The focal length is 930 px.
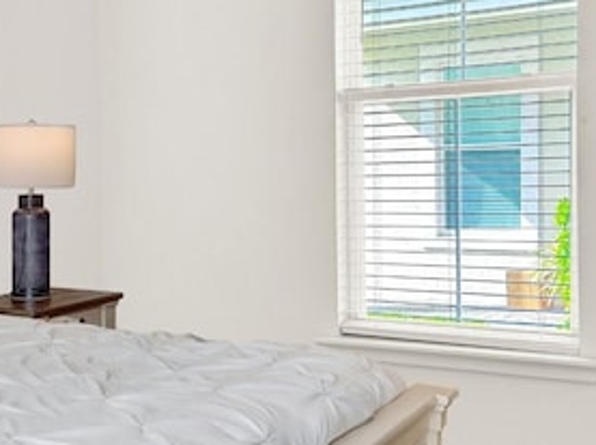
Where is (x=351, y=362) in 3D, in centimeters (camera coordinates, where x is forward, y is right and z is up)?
(232, 13, -34)

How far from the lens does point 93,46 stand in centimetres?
414

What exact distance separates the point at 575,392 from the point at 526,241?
1.71 ft

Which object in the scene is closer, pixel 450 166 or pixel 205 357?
pixel 205 357

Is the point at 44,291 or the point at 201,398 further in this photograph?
the point at 44,291

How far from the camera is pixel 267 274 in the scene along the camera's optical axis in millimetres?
3771

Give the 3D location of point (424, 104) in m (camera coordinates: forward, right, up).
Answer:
(3.40, 0.46, 0.43)

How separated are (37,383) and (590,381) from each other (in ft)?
6.09

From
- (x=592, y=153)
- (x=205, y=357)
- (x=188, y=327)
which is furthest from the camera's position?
(x=188, y=327)

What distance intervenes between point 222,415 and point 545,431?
177 centimetres

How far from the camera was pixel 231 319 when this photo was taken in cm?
388

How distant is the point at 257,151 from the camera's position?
3762 mm

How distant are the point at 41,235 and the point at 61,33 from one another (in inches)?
39.6

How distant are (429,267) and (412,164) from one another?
0.38 m

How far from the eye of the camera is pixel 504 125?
3.25 m

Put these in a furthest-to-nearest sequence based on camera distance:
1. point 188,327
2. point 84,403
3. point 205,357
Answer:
point 188,327 > point 205,357 > point 84,403

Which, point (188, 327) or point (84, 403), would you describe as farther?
point (188, 327)

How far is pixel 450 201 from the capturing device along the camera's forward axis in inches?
132

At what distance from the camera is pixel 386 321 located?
3545 mm

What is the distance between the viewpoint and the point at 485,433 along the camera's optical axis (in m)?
3.29

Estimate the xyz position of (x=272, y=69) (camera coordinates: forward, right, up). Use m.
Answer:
(3.71, -0.10, 0.61)

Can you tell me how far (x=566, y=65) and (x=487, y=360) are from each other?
1.03 metres

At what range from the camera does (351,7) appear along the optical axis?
3.55m
